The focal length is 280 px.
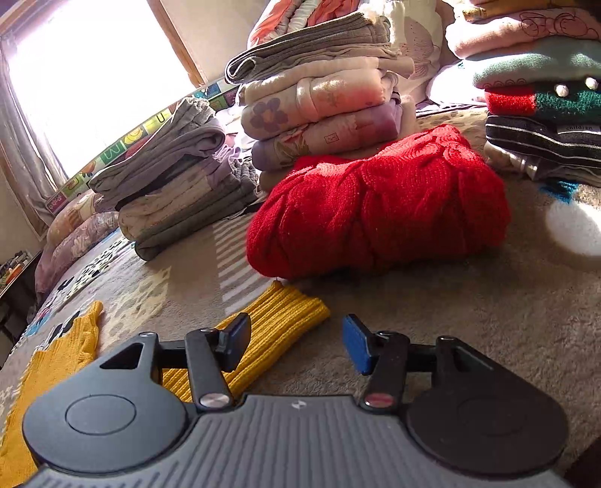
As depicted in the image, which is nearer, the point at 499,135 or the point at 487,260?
the point at 487,260

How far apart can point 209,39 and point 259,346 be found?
188.2 centimetres

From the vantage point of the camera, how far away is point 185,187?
420 mm

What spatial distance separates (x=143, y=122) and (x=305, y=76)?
150.4cm

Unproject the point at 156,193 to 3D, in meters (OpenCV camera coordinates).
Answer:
(-0.234, -0.100, 0.419)

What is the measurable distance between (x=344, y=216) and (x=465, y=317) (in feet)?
0.301

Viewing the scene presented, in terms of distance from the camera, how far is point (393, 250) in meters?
0.159

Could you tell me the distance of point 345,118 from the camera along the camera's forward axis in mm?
300

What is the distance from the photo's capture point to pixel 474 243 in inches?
5.49

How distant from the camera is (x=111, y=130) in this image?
1320mm

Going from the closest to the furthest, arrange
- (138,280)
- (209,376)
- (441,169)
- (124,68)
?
1. (209,376)
2. (441,169)
3. (138,280)
4. (124,68)

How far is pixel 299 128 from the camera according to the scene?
0.337 meters

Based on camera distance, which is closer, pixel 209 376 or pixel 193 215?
pixel 209 376

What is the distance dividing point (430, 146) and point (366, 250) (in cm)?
9.6

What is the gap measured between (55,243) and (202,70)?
4.338ft

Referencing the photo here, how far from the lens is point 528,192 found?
0.174 metres

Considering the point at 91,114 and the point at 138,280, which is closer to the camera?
the point at 138,280

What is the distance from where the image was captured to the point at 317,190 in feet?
0.646

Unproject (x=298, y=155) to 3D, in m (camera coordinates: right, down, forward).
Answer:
(0.002, -0.127, 0.349)

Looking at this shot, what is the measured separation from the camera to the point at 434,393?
5.4 centimetres

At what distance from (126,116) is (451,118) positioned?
5.657ft

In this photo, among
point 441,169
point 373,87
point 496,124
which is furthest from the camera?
point 373,87

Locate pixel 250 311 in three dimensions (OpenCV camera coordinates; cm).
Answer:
(-3.4, 4.2, 20.2)
